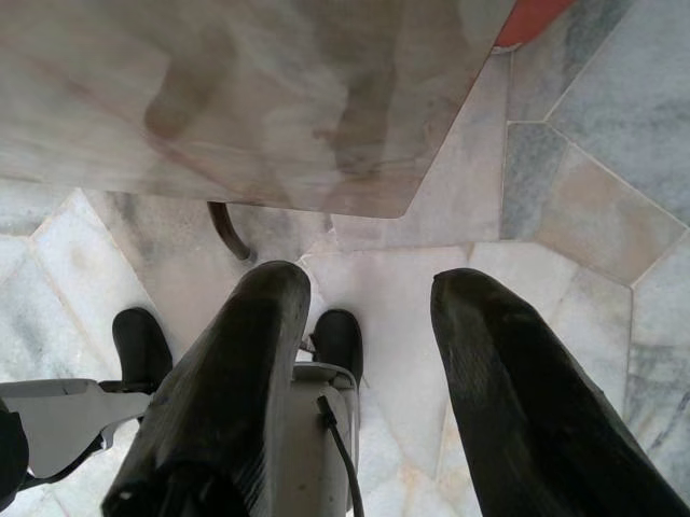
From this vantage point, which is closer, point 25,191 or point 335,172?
point 335,172

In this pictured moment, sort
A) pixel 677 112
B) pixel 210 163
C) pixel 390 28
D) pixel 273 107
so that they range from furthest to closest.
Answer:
1. pixel 677 112
2. pixel 210 163
3. pixel 273 107
4. pixel 390 28

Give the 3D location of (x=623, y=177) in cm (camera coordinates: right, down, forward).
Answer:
(40.4, -11.2, 62.0)

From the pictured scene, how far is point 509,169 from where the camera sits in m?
0.63

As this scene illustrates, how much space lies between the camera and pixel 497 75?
0.62m

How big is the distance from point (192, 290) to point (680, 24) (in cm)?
79.6

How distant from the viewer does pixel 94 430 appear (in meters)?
0.46

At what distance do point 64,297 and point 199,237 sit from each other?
0.781 ft

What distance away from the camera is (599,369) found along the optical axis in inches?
25.09

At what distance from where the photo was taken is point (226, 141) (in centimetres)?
20.6

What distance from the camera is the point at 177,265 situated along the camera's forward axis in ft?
2.17

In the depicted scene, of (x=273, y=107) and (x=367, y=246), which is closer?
(x=273, y=107)

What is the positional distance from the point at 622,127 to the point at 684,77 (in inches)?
4.13

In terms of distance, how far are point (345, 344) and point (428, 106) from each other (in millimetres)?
490

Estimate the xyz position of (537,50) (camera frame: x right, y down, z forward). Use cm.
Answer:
(27.8, -29.4, 61.6)

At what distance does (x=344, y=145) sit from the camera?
0.671 feet

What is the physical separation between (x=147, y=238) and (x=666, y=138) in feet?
2.54

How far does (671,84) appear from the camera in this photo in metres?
0.61

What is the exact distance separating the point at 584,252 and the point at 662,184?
0.472 feet

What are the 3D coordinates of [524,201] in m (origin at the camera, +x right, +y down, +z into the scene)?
(0.264, -0.077, 0.631)

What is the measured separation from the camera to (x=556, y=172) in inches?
24.63

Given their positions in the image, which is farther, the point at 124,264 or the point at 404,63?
the point at 124,264

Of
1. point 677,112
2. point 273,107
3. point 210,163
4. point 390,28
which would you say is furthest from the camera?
point 677,112
